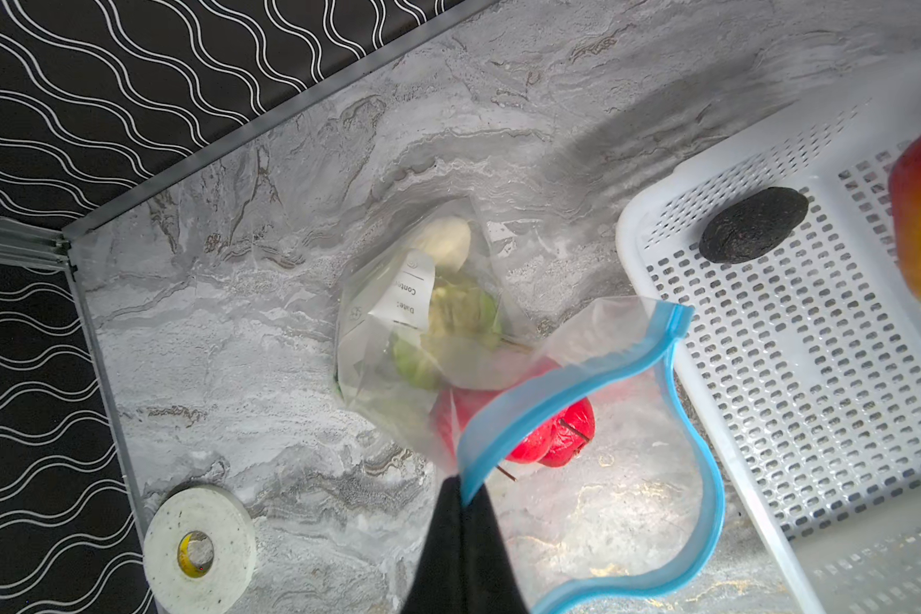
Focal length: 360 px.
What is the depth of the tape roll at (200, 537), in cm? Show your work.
Physical size ≈ 12.1 cm
Edge pixels: (144, 556), (256, 552)
Size in pixels = √((256 − 144)² + (556 − 552)²) = 112 px
Distance from the camera = focal length × physical size ÷ size in pixels = 360 × 12.1 ÷ 112 = 38.9 cm
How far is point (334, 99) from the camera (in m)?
0.41
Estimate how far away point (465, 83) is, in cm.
39.6
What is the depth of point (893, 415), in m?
0.31
